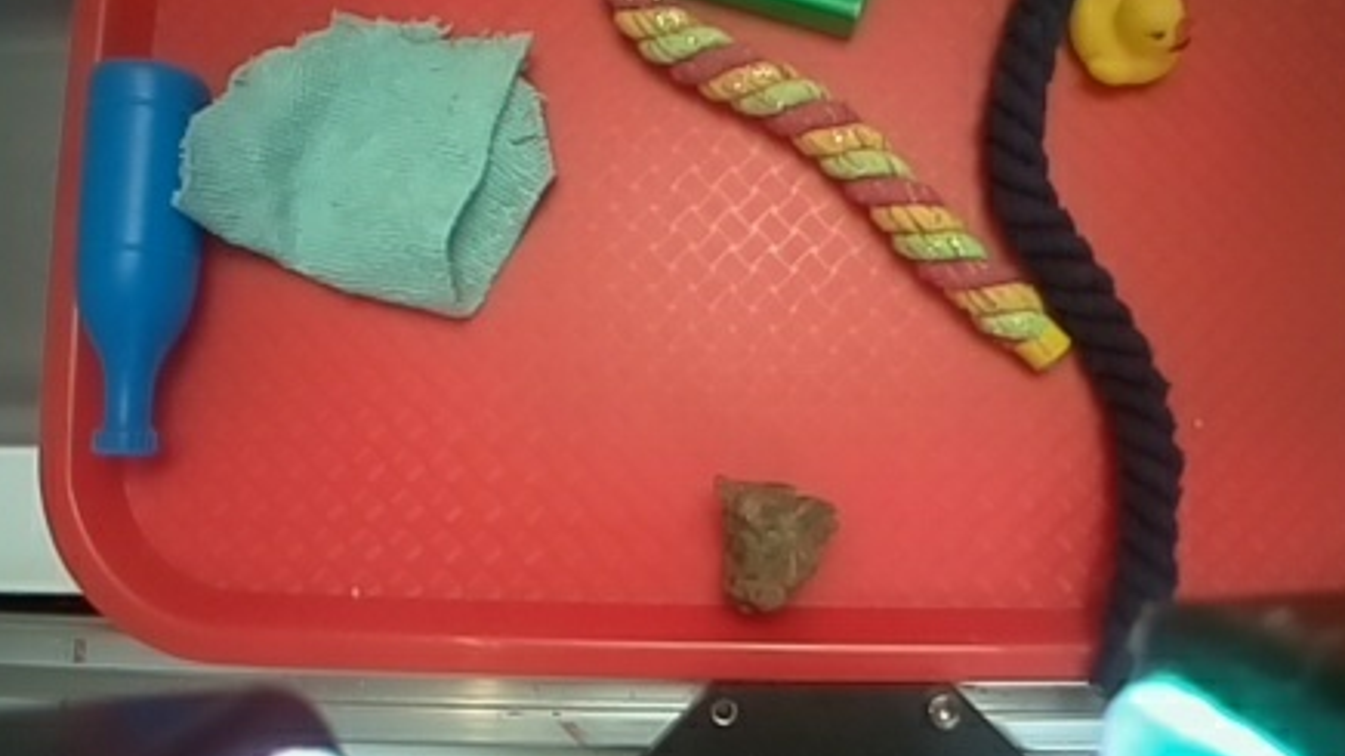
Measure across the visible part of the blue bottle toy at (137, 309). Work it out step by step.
Real span ≈ 10.4 cm
Opposite edges: (132, 455), (147, 60)
Span in pixels = √((147 − 132)² + (455 − 60)²) = 395 px
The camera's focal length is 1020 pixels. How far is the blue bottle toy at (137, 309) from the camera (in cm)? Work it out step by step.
Distance from the camera = focal length × real span / span in pixels = 1020 × 10.4 / 395 = 26.9 cm
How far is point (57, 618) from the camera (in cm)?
28.0
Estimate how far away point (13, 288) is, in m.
0.295
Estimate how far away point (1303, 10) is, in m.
0.300
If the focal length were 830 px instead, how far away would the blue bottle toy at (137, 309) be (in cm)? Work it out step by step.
Distance from the camera = focal length × real span / span in pixels = 830 × 10.4 / 395 = 21.9 cm
